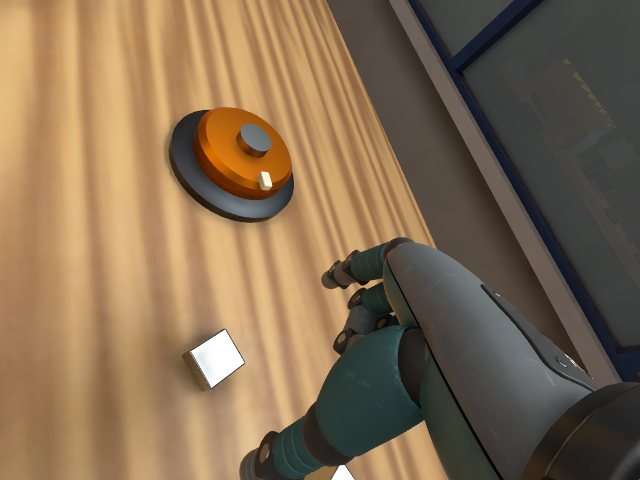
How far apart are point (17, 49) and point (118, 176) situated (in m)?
0.144

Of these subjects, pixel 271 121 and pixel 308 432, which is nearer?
pixel 308 432

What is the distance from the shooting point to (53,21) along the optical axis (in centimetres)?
31.6

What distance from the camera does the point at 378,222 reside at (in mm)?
507

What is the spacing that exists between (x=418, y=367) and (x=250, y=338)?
0.236 metres

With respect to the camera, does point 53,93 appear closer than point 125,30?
Yes

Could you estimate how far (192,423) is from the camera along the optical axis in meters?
0.241

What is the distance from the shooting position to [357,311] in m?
0.175

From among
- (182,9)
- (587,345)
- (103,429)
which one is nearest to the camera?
(103,429)

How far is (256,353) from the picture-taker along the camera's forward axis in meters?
0.294

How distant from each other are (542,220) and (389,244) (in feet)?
5.277

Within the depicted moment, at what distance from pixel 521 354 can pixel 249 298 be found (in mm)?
269

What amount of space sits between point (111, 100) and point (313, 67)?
1.296 feet

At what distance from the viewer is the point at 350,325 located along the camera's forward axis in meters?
0.168

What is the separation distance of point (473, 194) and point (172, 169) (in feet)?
5.660

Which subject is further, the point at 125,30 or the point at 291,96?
the point at 291,96

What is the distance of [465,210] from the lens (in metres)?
1.755

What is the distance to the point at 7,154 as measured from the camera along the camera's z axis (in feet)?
0.800

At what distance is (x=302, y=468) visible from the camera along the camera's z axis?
0.116 metres

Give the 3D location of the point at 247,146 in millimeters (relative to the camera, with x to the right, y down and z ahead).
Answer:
(-76, -98, 327)

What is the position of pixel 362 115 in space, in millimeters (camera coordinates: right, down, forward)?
(87, -254, 637)

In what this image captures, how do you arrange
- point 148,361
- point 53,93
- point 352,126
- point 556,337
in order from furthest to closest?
1. point 556,337
2. point 352,126
3. point 53,93
4. point 148,361

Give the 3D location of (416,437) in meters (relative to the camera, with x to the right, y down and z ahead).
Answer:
(0.113, 0.230, 0.365)
